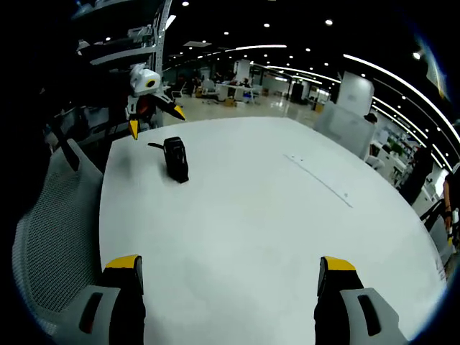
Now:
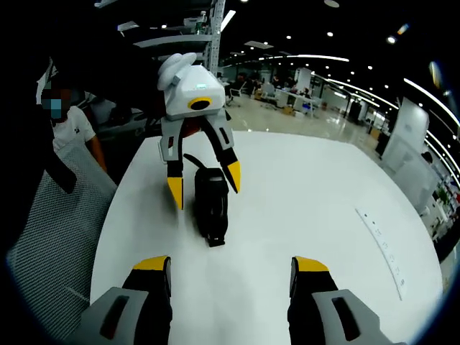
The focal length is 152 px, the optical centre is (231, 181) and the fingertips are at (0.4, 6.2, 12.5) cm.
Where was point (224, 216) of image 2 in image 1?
[185, 163]
